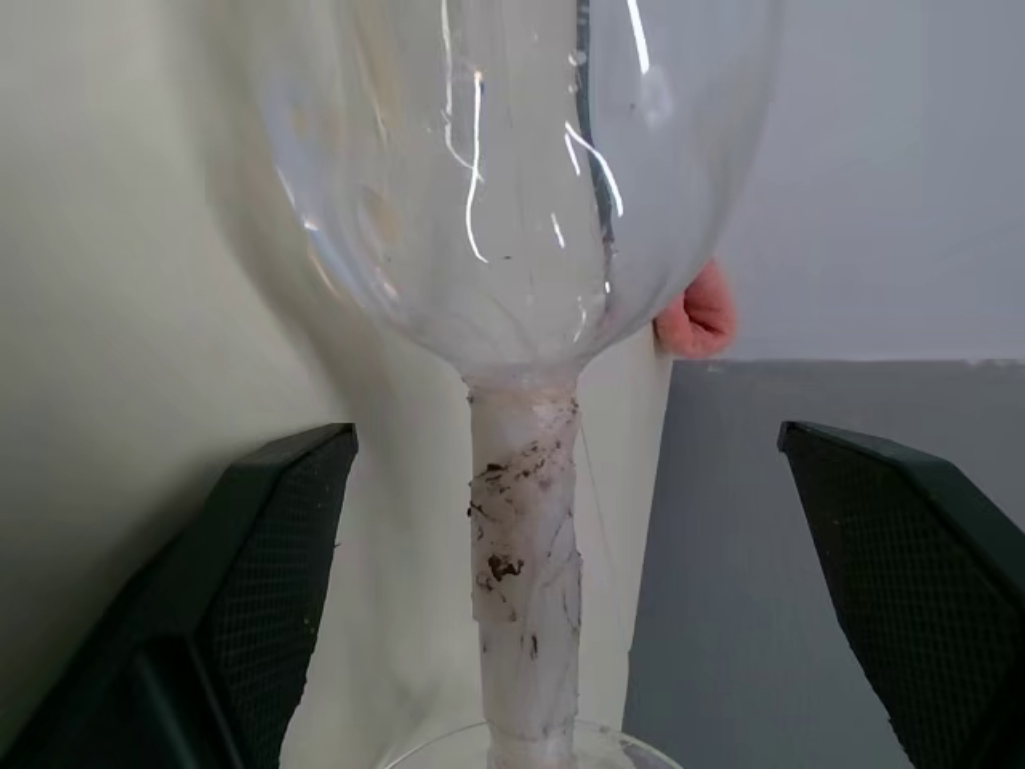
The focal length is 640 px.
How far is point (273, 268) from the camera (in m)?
0.097
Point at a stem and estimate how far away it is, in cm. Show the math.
Location: (526, 563)
Opposite edges: (472, 574), (580, 572)
Size in the image = √((580 − 472)² + (574 − 572)²) = 108 px
Real size ≈ 1.7 cm
Distance = focal length × real size ÷ size in the image = 640 × 1.7 ÷ 108 = 10.1 cm
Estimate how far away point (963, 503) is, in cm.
6.7
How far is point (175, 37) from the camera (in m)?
0.083
